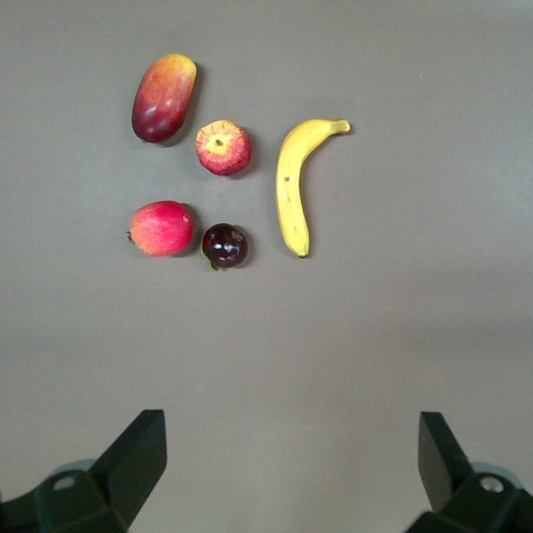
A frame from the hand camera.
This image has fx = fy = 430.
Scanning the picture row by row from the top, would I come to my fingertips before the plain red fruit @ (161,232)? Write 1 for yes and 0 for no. 0.
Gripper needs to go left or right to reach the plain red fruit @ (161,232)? Left.
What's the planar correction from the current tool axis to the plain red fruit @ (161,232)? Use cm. 19.3 cm to the left, then 7.7 cm up.
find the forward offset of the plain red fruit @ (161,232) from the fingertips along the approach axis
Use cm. Approx. 39.6 cm.
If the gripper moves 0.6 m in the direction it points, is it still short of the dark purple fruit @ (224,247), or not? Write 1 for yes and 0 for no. 0
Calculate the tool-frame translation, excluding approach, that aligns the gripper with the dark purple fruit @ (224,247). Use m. 0.113 m to the left, then 0.059 m up.
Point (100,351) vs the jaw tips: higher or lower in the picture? Higher.
